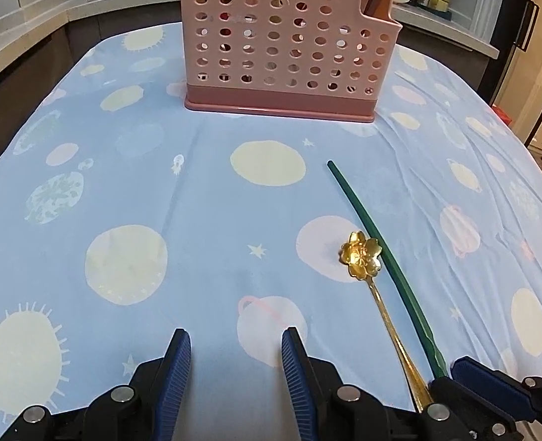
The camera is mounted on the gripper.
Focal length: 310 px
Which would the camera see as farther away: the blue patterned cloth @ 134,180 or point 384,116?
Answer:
I'd go with point 384,116.
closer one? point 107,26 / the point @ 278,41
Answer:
The point @ 278,41 is nearer.
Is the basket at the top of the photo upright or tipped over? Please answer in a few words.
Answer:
It is upright.
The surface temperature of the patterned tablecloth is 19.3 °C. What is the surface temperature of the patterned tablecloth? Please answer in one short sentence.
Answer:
The surface temperature of the patterned tablecloth is 19.3 °C.
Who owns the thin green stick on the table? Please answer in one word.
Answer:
Unknown
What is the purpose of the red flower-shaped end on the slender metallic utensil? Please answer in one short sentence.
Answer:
The flower-shaped end is gold rather than red, and its purpose is not evident from the photo.
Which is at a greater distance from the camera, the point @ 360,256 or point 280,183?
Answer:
It's point 280,183.
